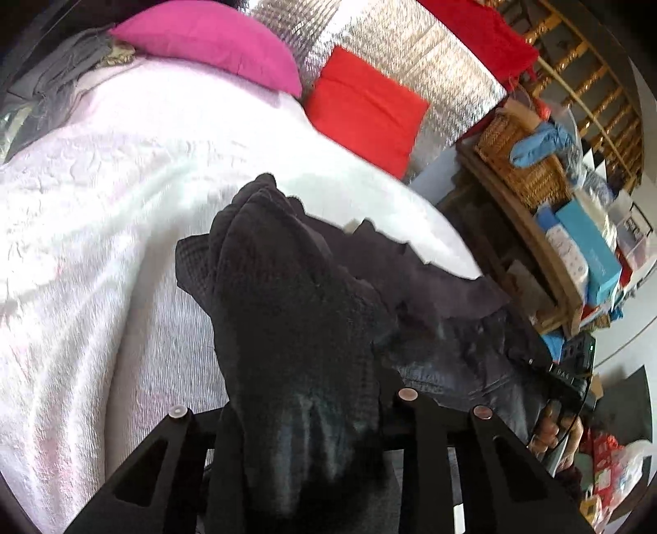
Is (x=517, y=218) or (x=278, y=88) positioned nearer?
(x=278, y=88)

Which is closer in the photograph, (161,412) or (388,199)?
(161,412)

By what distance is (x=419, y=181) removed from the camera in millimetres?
1024

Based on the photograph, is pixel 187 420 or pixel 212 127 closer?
pixel 187 420

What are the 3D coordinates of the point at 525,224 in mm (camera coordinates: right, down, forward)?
(592, -177, 572)

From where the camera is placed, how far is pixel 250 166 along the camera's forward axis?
0.333 meters

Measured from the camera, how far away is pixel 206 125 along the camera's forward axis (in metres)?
0.307

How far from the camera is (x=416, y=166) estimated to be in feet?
3.104

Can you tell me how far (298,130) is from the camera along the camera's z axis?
464 millimetres

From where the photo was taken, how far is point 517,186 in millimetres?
585

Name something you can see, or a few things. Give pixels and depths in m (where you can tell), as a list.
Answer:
- wicker basket (538, 182)
- red pillow (366, 111): 0.630 m
- pink pillow (214, 45)
- large black garment (296, 321): 0.082 m
- white bedspread (103, 230)

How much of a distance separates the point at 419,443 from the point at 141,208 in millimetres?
270

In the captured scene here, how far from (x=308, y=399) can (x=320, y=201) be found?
0.350 metres

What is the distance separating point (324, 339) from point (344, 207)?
14.16 inches

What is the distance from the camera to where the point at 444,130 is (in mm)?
787

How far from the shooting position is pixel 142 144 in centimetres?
22.4

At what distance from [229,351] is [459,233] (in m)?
1.211

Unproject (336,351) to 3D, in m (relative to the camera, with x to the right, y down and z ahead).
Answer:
(0.003, 0.022, 0.079)
